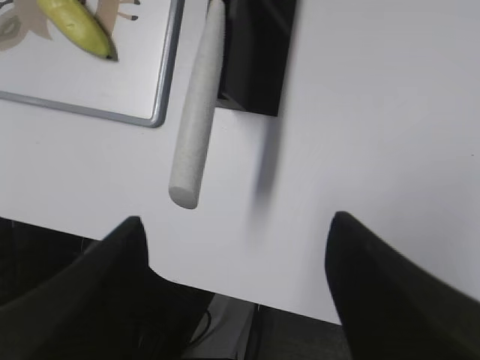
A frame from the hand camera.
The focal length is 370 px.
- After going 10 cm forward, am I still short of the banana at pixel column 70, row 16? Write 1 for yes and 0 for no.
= 1
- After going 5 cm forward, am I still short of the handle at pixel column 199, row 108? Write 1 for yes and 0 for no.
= 1
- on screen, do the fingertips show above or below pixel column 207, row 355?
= above
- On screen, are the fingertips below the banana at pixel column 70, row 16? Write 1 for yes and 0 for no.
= 1
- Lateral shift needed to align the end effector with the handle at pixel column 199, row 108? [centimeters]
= left 2.1
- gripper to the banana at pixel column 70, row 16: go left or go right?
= left
